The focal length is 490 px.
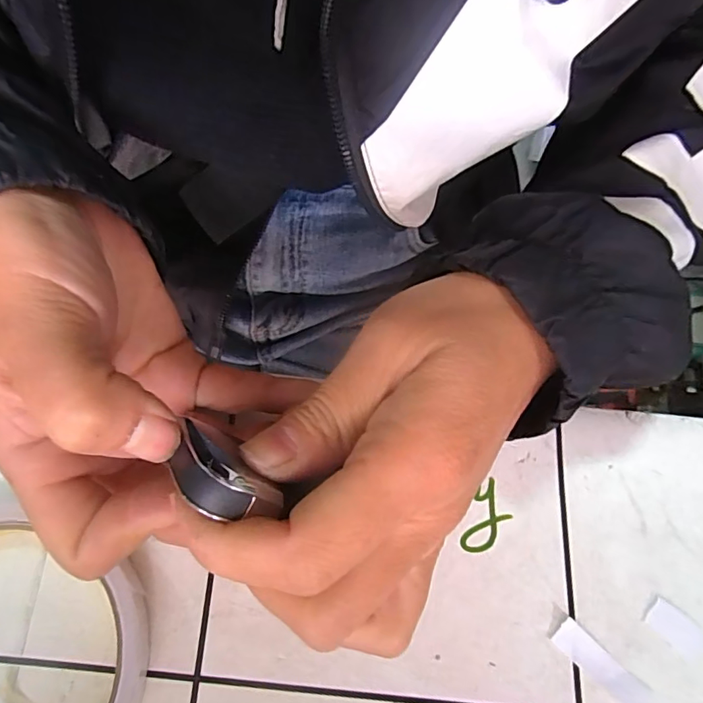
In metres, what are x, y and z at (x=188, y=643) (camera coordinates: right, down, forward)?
(-0.052, 0.094, 0.141)

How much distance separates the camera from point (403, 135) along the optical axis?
19.8 centimetres

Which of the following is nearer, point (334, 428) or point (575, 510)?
point (334, 428)

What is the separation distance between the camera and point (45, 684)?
130 millimetres

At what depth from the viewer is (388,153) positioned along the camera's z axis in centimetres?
20.4

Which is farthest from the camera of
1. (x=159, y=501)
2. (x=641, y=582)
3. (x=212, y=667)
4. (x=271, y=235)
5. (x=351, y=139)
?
(x=271, y=235)

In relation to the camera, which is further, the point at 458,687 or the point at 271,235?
the point at 271,235

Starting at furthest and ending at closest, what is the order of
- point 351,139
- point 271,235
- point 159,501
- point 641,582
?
1. point 271,235
2. point 351,139
3. point 641,582
4. point 159,501

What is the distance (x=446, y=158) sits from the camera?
20.6 centimetres

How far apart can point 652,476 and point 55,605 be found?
21.1 centimetres

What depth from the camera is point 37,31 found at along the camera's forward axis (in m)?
0.15

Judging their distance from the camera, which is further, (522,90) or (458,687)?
(522,90)

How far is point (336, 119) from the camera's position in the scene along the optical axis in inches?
7.64

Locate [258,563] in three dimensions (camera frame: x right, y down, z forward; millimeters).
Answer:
(-21, 46, 99)

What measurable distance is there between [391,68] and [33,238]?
130 mm

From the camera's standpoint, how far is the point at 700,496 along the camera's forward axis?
187mm

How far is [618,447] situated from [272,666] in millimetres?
145

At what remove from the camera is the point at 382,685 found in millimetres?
145

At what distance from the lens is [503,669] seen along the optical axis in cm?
15.3

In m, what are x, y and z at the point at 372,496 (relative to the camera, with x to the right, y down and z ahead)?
(0.004, 0.032, 0.103)

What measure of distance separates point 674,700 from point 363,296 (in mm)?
251

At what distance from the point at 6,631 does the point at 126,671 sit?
44 millimetres

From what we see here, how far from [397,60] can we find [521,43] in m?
0.04
